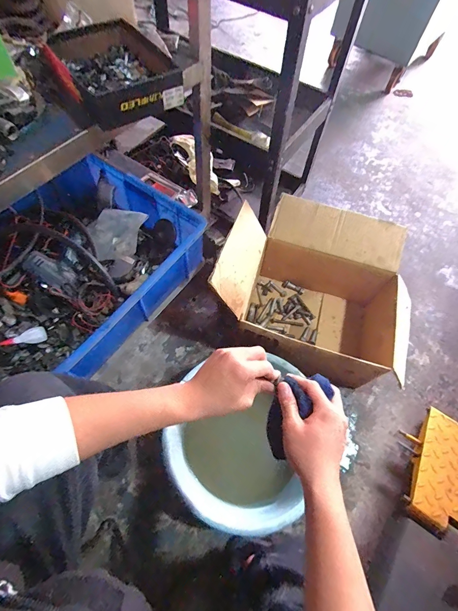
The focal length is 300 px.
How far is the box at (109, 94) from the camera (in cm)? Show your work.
Opposite edges: (38, 76), (182, 76)
True size ≈ 25.3 cm
Size in pixels = 182 - 38 = 144 px
Depth = focal length * true size / size in pixels = 300 * 25.3 / 144 = 52.7 cm
